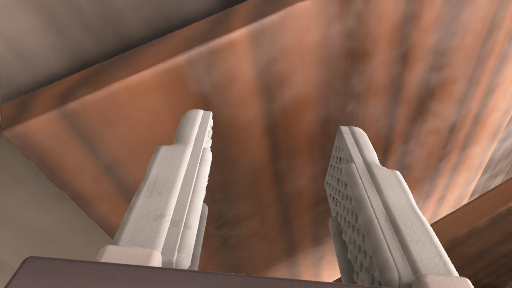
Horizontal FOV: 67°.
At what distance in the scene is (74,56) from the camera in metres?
0.22

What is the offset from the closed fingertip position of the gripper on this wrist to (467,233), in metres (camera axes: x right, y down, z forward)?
(0.096, 0.041, 0.033)

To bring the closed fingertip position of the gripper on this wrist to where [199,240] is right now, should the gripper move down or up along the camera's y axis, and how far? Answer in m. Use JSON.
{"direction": "down", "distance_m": 0.027}

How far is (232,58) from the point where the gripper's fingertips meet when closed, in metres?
0.09

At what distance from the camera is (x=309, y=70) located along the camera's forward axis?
260 mm

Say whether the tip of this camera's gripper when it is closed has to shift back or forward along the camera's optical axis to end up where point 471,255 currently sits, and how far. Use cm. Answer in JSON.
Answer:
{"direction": "forward", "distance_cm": 7.5}

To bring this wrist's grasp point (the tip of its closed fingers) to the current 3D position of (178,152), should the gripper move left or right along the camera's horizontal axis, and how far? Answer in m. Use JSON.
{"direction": "left", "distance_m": 0.029}

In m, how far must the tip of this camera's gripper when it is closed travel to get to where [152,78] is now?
0.09

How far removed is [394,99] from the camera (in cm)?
33.1

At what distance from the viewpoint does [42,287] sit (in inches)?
2.33

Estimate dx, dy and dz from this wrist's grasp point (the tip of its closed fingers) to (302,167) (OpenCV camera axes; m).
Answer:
(0.035, 0.019, 0.184)

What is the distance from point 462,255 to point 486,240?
17mm

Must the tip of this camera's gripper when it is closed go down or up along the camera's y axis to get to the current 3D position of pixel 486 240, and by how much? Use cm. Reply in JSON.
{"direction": "down", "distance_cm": 5.3}

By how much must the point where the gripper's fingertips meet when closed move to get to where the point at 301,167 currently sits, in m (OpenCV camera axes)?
(0.034, 0.019, 0.184)

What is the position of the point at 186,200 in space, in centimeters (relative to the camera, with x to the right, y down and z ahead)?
(-1.8, 1.4, 9.7)

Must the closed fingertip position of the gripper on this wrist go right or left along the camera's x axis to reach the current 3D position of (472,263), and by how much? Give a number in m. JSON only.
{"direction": "right", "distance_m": 0.134}

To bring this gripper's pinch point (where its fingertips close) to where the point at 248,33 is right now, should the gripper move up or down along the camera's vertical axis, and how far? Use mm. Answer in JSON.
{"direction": "up", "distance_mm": 65}

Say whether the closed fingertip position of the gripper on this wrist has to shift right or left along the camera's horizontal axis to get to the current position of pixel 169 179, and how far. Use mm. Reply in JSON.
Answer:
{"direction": "left", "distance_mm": 29}

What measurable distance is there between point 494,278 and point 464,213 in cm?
22.0
